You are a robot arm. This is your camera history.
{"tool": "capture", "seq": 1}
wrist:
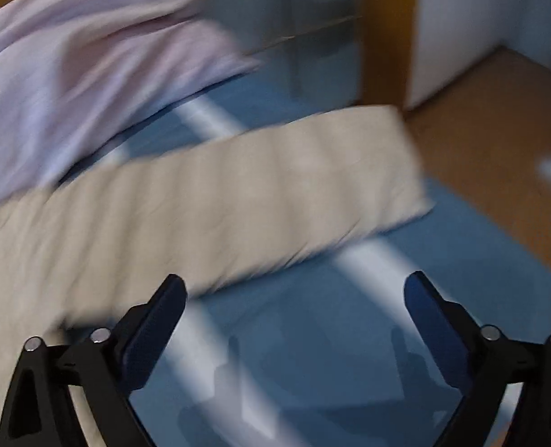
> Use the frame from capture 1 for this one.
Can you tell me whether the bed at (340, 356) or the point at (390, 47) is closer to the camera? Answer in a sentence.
In the depth comparison of the bed at (340, 356) and the point at (390, 47), the closer one is the bed at (340, 356).
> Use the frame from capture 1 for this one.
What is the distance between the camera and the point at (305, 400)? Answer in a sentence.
Seen from the camera, the point at (305, 400) lies at a depth of 14.0 centimeters.
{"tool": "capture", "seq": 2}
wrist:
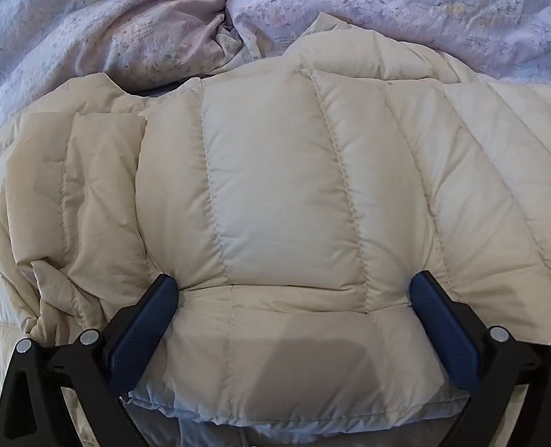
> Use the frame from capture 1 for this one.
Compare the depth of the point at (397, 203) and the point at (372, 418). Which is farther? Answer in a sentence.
Between the point at (372, 418) and the point at (397, 203), the one that lies farther from the camera is the point at (397, 203).
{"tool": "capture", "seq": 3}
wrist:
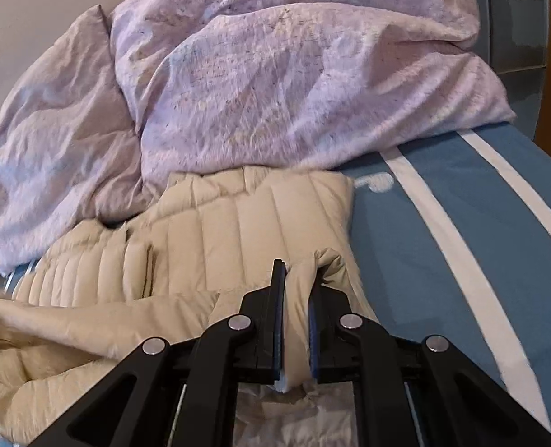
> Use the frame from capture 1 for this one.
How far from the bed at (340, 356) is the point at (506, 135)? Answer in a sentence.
The point at (506, 135) and the bed at (340, 356) are 192.6 centimeters apart.
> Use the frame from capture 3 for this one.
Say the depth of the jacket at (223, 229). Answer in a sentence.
The jacket at (223, 229) lies at roughly 29.0 centimeters from the camera.
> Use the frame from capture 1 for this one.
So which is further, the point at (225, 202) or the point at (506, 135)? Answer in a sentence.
Given the point at (225, 202) and the point at (506, 135), the farther one from the lens is the point at (506, 135).
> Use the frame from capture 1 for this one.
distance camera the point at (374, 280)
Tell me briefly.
The depth at the point at (374, 280) is 17.7 centimeters.
